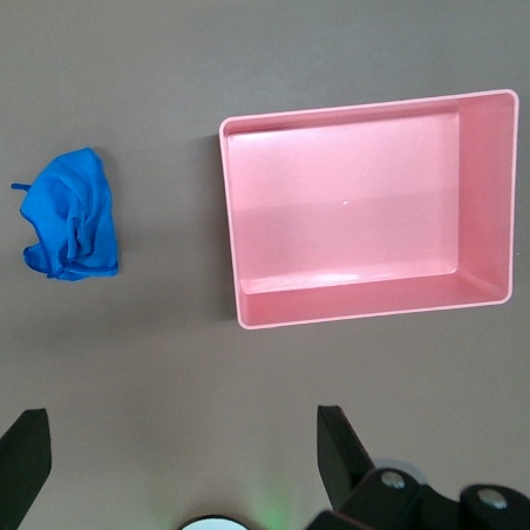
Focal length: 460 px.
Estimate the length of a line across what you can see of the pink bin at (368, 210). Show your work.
True size ≈ 33.1 cm
Opposite edges: (230, 224), (513, 195)
Apparent size = sqrt((513 - 230)^2 + (224 - 195)^2) = 284 px
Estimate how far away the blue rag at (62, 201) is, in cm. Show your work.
True size ≈ 15.8 cm
Opposite edges: (55, 158), (76, 279)
Apparent size = sqrt((76 - 55)^2 + (279 - 158)^2) = 123 px
Depth = focal length * true size / apparent size = 460 * 15.8 / 123 = 59.1 cm
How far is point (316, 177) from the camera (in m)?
0.590
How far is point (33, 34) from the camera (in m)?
0.554
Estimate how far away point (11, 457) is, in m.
0.120
